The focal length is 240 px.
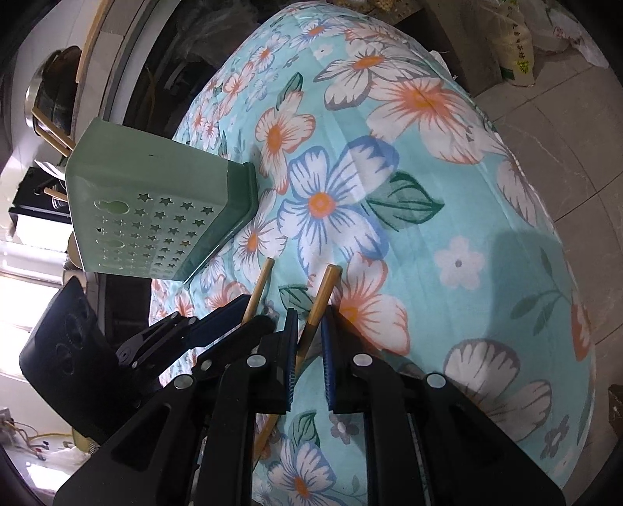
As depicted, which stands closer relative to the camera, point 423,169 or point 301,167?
point 423,169

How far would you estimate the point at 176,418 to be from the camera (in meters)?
0.051

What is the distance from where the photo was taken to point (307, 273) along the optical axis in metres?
0.119

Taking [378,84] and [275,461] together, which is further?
[275,461]

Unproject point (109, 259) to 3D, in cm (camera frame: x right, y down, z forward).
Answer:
(-20.0, 0.2, 17.9)

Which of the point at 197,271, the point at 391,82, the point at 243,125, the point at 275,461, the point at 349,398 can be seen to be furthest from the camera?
the point at 197,271

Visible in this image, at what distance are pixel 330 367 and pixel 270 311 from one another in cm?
6.9

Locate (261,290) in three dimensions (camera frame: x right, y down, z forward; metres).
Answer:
(-0.029, 0.020, 0.144)

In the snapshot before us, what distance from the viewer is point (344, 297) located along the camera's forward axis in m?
0.103

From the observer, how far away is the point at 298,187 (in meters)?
0.126

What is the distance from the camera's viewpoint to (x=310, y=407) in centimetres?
10.6

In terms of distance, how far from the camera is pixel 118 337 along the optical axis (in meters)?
1.014

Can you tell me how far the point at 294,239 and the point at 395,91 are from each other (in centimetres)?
9.4

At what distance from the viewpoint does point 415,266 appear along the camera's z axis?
0.263ft

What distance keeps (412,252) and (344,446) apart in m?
0.094

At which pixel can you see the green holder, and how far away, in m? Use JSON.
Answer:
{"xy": [156, 187], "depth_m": 0.124}

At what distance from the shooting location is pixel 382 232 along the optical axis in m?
0.089

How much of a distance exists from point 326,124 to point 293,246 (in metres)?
0.068
